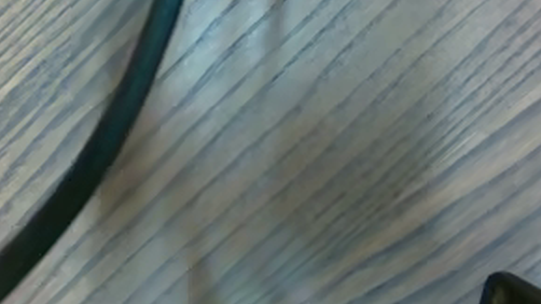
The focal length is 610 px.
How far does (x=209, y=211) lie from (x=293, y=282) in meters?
0.039

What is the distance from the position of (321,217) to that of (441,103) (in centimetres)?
5.7

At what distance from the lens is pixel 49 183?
0.727 ft

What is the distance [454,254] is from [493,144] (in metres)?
0.040

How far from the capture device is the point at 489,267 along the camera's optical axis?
224 mm

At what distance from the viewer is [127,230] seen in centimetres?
22.3

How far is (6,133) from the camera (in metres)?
0.220

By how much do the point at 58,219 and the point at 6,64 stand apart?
62 millimetres

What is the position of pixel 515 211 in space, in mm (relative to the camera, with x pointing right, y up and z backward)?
(82, -19, -222)

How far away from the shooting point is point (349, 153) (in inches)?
8.66

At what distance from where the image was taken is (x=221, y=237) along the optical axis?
223mm

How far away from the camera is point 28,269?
0.737ft

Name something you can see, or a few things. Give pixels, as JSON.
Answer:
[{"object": "cable", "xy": [155, 66]}]

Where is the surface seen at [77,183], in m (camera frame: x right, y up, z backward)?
(-0.072, -0.012, -0.222)

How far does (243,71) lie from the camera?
217 millimetres
